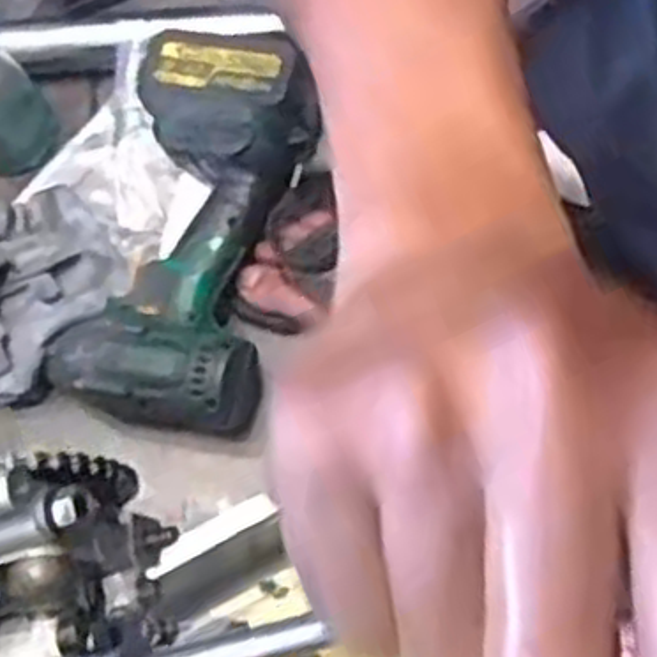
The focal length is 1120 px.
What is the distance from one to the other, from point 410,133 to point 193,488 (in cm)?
50.7

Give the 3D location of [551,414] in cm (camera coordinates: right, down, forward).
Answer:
(3.2, 1.2, 15.9)

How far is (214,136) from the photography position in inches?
28.03

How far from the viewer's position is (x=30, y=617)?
0.322 m

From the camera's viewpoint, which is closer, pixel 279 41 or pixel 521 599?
pixel 521 599

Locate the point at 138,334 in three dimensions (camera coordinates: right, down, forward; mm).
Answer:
(-113, 3, 695)

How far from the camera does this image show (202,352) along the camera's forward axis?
0.678m

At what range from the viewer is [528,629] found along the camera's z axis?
0.161m

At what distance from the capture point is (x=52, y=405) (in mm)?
758

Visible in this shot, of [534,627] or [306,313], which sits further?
[306,313]

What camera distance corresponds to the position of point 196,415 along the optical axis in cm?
68.3

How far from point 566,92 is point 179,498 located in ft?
1.242

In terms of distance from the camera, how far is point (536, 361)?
16.0 cm

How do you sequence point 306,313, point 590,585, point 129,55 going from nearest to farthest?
point 590,585, point 306,313, point 129,55

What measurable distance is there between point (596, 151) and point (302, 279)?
25.7 centimetres

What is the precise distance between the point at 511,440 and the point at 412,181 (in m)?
0.087

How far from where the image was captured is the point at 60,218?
2.601 feet

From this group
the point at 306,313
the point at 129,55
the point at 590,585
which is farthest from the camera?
the point at 129,55

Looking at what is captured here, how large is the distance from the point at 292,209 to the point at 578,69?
30.5 centimetres

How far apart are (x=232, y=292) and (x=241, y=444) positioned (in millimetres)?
99

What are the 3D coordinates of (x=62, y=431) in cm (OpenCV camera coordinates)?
(-17.1, 6.6, 75.8)

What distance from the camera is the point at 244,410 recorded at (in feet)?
2.293
